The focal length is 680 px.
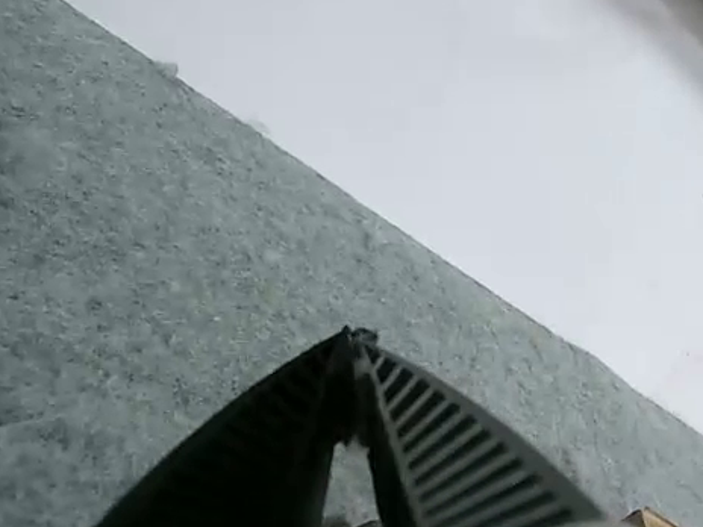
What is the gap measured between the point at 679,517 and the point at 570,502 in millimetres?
459

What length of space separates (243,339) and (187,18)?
0.685ft

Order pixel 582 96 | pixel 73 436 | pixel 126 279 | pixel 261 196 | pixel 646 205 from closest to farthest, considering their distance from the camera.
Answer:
pixel 73 436 < pixel 126 279 < pixel 261 196 < pixel 582 96 < pixel 646 205

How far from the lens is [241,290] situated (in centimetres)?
32.3

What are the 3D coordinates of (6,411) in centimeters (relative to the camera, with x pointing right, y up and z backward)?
(-10.3, -4.4, -21.2)

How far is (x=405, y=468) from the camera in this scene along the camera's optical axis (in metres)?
0.093

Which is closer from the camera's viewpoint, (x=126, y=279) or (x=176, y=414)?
(x=176, y=414)

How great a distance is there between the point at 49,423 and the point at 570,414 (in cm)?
35.0

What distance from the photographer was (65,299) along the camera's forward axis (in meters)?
0.255

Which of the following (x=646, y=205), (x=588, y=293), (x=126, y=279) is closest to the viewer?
(x=126, y=279)

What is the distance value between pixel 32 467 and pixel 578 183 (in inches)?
14.98

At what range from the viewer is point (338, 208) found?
0.444 metres

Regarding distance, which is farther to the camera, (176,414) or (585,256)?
(585,256)

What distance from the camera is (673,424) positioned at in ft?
1.912

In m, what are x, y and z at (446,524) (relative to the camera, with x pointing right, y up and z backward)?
(0.011, -0.031, -0.081)

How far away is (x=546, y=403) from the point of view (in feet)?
1.483

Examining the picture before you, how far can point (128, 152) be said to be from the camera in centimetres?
33.9

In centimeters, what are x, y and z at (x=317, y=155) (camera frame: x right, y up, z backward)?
(-2.2, 7.2, -45.2)

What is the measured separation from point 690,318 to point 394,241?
26.6 cm

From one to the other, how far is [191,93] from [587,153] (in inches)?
10.25

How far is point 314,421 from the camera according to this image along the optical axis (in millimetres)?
103

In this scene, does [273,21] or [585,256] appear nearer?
[273,21]

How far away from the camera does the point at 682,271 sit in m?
0.516
